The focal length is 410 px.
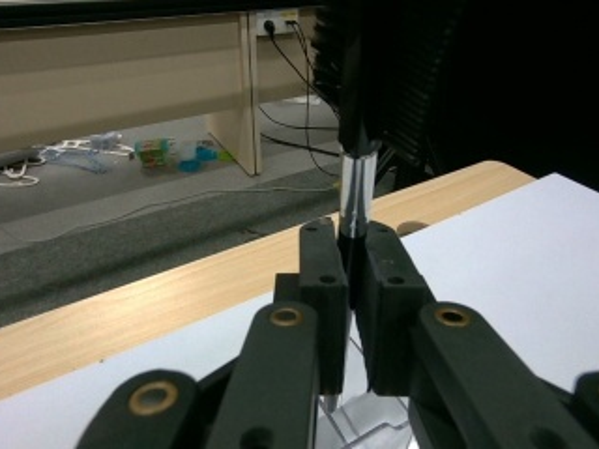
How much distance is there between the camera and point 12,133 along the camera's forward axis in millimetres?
1260

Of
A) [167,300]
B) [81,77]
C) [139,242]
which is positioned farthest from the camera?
[139,242]

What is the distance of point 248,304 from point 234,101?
1.37m

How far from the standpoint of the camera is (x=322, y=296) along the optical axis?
80 millimetres

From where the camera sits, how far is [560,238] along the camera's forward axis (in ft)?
1.45

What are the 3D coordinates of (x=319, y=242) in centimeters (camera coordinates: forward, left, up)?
(10.3, -0.5, -0.4)

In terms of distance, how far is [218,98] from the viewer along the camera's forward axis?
155.1cm

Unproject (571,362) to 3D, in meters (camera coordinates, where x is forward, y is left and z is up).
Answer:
(0.318, -0.219, -0.111)

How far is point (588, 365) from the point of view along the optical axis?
1.034 ft

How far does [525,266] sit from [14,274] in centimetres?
143.4

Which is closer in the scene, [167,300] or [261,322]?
[261,322]

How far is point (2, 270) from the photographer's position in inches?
51.12

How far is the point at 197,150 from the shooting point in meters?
1.93

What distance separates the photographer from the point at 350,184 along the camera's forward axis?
9.3 cm

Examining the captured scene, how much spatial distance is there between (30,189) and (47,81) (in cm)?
61.3

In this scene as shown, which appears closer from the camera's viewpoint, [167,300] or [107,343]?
[107,343]

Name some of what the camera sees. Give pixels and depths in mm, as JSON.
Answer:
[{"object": "pen", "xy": [358, 141], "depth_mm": 86}]

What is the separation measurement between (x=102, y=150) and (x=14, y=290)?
92.2cm
